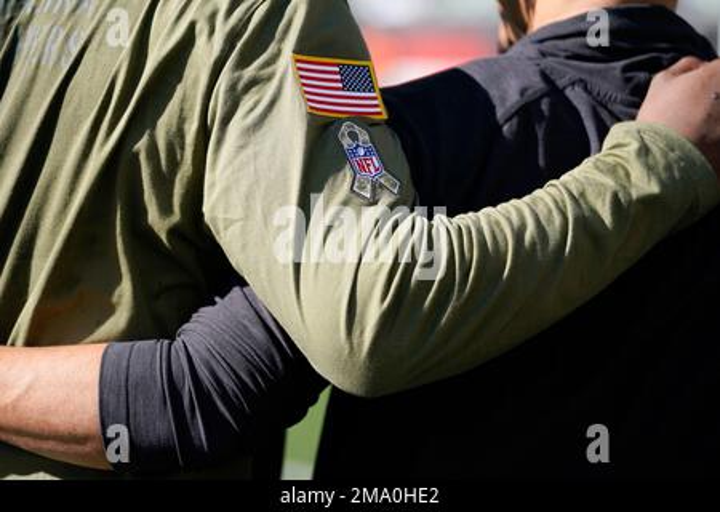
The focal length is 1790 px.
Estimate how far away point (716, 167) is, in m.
1.71
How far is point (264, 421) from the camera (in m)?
1.71
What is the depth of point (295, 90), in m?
1.62
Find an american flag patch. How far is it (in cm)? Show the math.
Position in the image: (340, 87)
Edges: (295, 68), (384, 106)
Apparent span = √((384 − 295)² + (106 − 68)²) = 97 px
Physical span ≈ 9.0 cm
Depth = focal length × physical span ÷ apparent span = 1790 × 9.0 ÷ 97 = 166.1 cm
